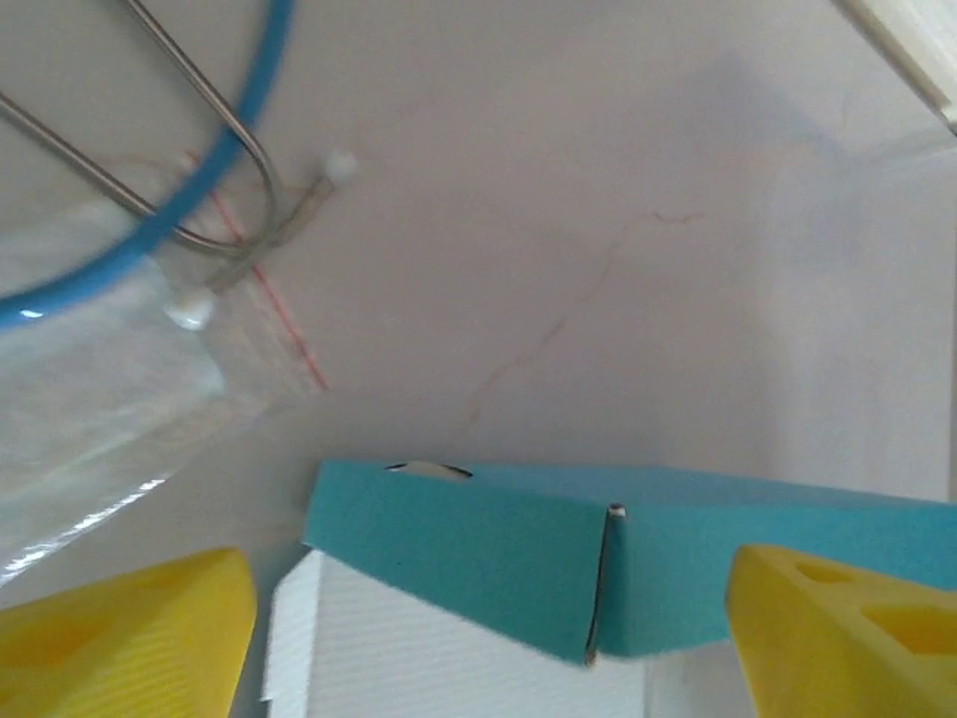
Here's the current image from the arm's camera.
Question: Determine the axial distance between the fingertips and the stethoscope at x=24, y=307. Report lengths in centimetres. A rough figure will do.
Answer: 8 cm

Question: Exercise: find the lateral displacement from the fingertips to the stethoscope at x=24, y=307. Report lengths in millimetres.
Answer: left by 124 mm

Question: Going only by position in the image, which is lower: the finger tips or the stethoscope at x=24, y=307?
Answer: the finger tips

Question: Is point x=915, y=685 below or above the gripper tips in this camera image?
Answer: below

